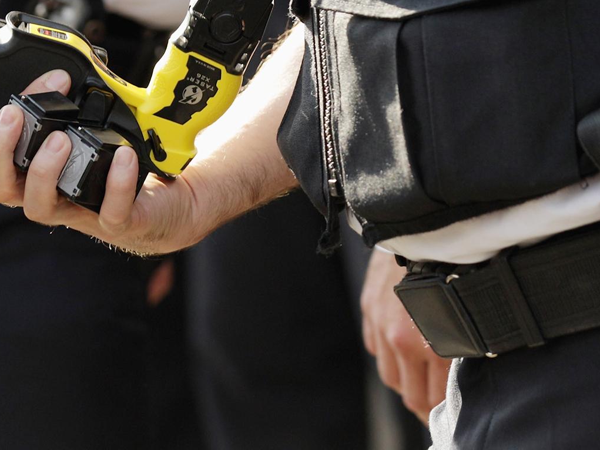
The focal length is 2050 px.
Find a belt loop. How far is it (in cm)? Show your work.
Pixel: (518, 300)
Edges: (497, 255), (537, 345)
Size in the image = sqrt((537 - 497)^2 + (345 - 255)^2) = 98 px
Actual size: about 4.8 cm
Distance = focal length * actual size / size in the image = 2050 * 4.8 / 98 = 100.4 cm
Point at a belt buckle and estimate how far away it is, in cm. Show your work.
Pixel: (442, 315)
Edges: (408, 276), (476, 358)
Size in the image = sqrt((476 - 408)^2 + (358 - 276)^2) = 107 px
Actual size: about 5.4 cm
Distance = focal length * actual size / size in the image = 2050 * 5.4 / 107 = 103.5 cm
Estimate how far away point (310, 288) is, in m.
1.850
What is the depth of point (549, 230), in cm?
98.6
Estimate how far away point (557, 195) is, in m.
0.979
